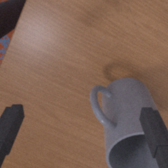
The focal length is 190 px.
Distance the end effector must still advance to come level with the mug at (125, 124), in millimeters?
35 millimeters

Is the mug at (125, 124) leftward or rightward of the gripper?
right

